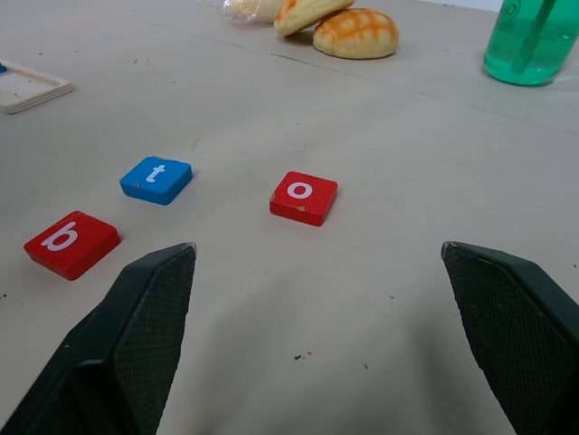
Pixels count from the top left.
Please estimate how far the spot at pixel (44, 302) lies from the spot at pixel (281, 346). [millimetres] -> Approximately 111 millimetres
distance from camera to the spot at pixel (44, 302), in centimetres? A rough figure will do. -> Approximately 16 centimetres
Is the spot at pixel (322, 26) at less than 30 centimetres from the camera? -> No
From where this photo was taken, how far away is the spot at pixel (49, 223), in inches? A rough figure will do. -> Approximately 8 inches
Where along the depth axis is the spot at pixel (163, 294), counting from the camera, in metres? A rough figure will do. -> Approximately 0.08 metres
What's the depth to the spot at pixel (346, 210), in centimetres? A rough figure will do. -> Approximately 20 centimetres
